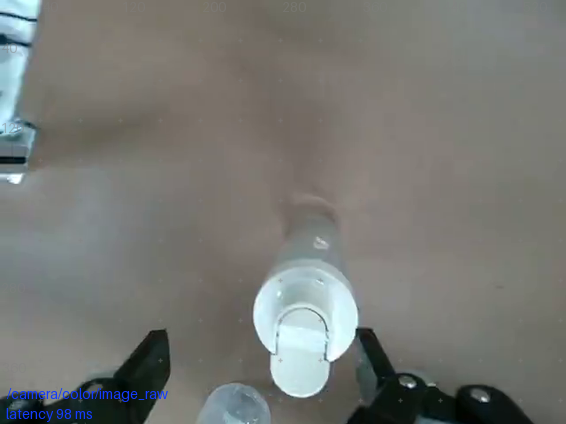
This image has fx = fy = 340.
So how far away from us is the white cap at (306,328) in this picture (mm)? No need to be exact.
I'd estimate 164 millimetres.
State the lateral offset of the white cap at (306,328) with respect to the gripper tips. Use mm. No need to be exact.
About 19 millimetres right, I think.
